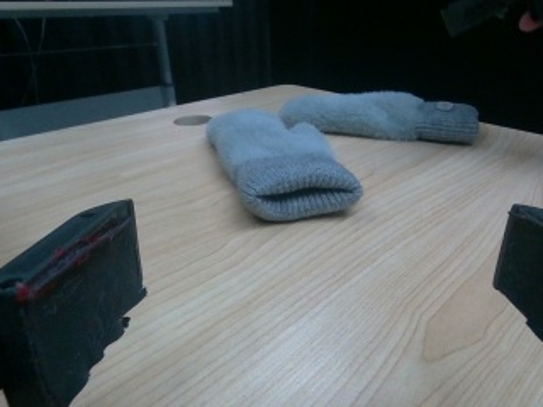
Q: Tell me how long the grey mitten at pixel (379, 114) is, end to end. Answer in inches. Round it.
A: 8 in
